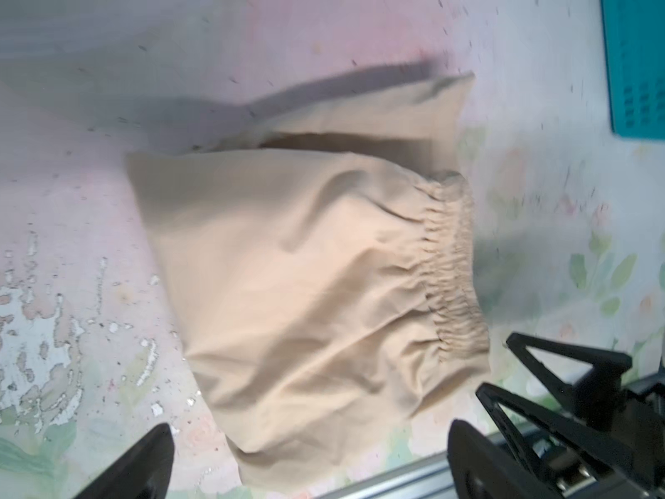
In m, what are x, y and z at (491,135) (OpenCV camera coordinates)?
(0.161, -0.107, 0.308)

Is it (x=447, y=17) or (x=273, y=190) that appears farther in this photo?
(x=447, y=17)

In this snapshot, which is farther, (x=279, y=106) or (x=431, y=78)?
(x=431, y=78)

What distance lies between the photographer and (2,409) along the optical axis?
0.616 feet

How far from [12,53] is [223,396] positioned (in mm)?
257

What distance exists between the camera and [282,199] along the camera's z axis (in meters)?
0.187

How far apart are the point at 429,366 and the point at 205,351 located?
184 mm

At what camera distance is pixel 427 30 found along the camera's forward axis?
0.266m

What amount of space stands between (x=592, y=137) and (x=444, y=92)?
0.764 ft

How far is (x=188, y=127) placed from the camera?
20.9 cm

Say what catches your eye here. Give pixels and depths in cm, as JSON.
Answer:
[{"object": "cloth", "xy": [309, 267], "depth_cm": 20.2}]

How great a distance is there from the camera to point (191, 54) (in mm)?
204

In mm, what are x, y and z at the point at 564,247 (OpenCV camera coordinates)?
(286, -1, 373)

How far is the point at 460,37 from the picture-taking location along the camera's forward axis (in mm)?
279

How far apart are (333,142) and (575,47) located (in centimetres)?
29.6

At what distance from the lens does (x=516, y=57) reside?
0.304 m

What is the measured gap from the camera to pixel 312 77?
0.775 feet

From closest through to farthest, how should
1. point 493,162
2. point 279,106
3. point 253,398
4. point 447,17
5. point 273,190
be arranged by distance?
point 273,190 → point 253,398 → point 279,106 → point 447,17 → point 493,162
